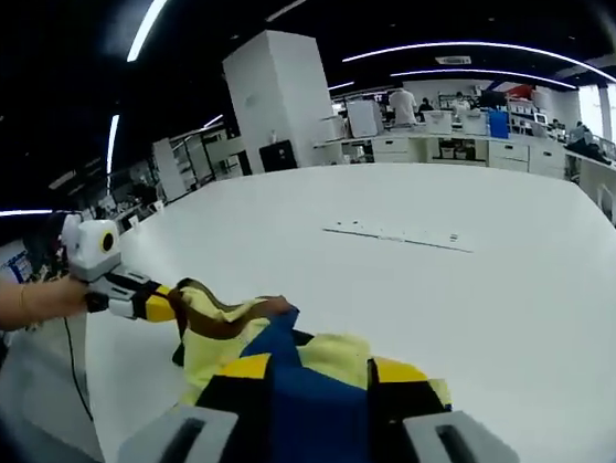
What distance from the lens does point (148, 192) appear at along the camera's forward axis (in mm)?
4067

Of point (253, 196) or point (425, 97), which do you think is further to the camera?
point (425, 97)

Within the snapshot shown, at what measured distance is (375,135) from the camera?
2.177 m

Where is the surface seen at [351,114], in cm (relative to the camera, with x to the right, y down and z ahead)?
(43.9, -122.1, 216.7)

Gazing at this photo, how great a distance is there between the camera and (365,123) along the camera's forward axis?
2146 mm

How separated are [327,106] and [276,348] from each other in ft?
11.206

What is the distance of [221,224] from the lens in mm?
706

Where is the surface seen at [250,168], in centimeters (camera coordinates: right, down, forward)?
(-90.1, -98.8, 346.3)

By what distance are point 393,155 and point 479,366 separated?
221.2 centimetres

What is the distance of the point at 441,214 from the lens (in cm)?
42.5

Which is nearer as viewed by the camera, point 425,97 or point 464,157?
point 464,157

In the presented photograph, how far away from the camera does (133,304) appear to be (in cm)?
19.8

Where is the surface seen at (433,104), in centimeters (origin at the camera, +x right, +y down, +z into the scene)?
(328.6, -348.6, 490.9)

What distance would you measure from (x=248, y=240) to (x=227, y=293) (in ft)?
0.633

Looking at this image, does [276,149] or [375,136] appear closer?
[375,136]

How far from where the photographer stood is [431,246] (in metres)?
0.340

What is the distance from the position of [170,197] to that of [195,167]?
3.586 feet

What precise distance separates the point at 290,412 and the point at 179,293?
16.4cm

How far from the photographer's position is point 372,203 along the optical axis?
0.551 metres

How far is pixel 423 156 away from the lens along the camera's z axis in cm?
231.5

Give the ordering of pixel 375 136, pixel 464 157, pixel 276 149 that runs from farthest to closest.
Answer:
pixel 464 157 > pixel 276 149 > pixel 375 136

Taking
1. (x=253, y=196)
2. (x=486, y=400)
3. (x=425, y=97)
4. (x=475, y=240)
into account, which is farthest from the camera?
(x=425, y=97)

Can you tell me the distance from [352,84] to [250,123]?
423.0 centimetres
